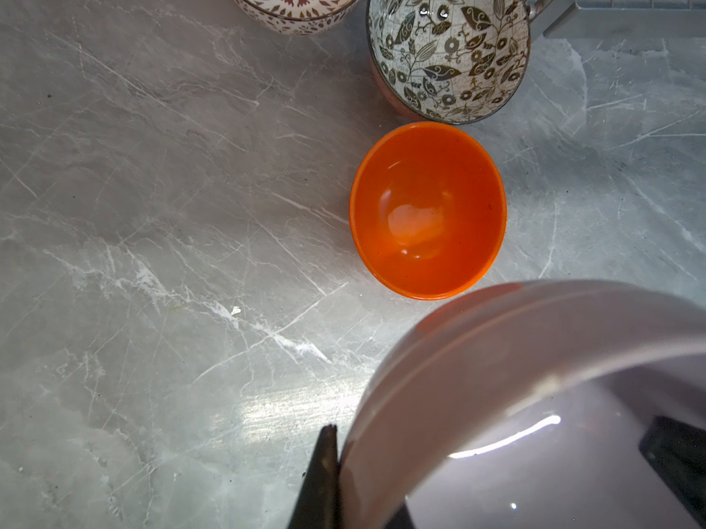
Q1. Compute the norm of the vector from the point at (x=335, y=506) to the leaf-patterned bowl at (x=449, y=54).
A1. around 29.4 cm

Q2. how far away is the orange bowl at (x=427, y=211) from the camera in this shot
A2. around 25.1 cm

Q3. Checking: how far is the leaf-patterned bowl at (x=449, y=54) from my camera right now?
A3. around 25.8 cm

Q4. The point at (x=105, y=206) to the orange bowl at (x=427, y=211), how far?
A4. around 24.0 cm

